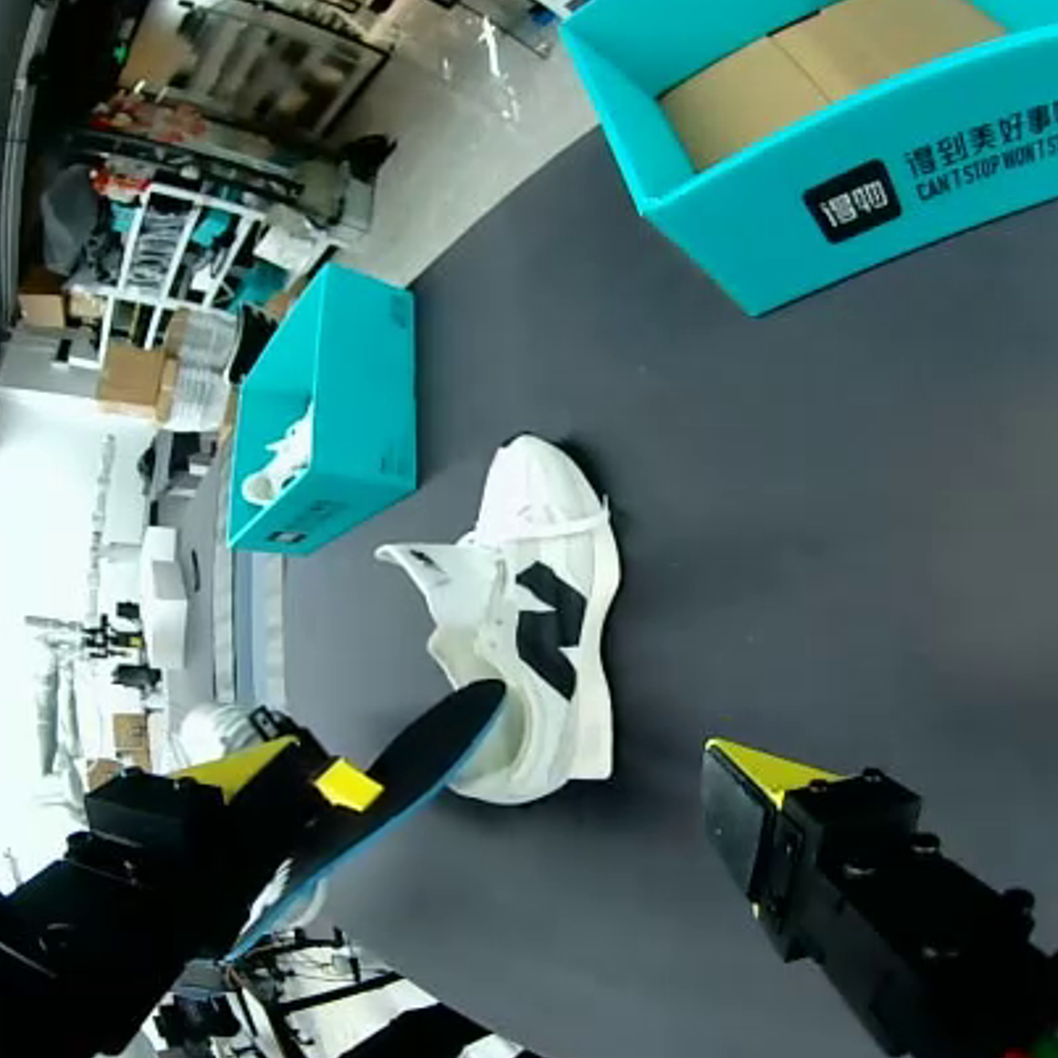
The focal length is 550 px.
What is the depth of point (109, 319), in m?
3.277
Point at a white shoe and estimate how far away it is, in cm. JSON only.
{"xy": [517, 596], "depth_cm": 38.8}
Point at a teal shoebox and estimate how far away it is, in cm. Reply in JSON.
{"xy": [338, 361], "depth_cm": 60.3}
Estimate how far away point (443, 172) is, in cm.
229.5
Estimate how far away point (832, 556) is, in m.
0.296
